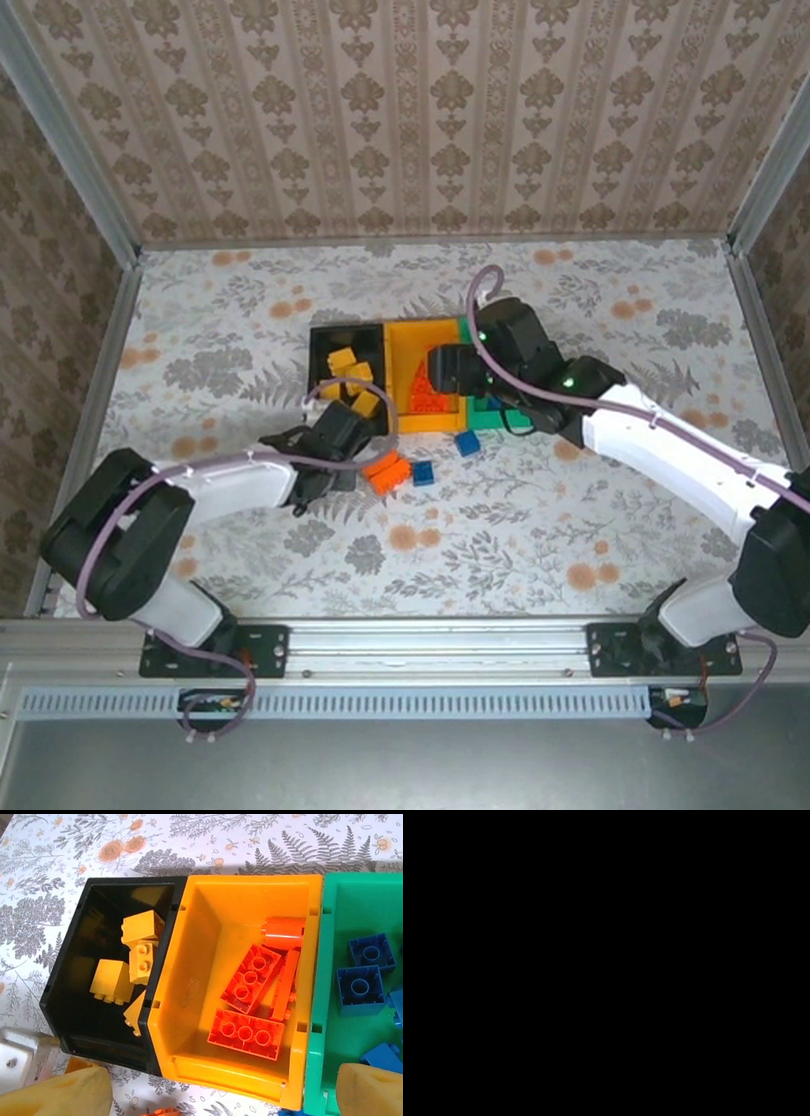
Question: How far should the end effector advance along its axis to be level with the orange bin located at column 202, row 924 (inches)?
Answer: approx. 8.6 inches

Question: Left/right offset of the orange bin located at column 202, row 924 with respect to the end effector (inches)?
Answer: left: 0.6 inches

